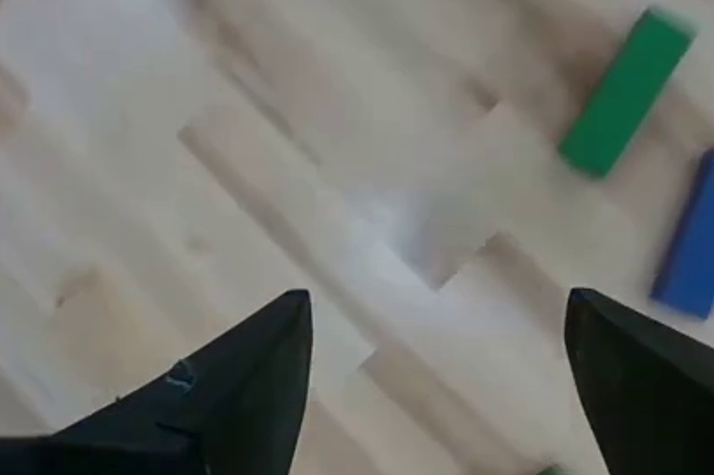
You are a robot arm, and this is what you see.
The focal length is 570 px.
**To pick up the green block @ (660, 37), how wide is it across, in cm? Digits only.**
2.4

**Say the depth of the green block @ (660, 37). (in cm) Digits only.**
24.7

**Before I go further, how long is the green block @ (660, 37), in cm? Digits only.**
7.6

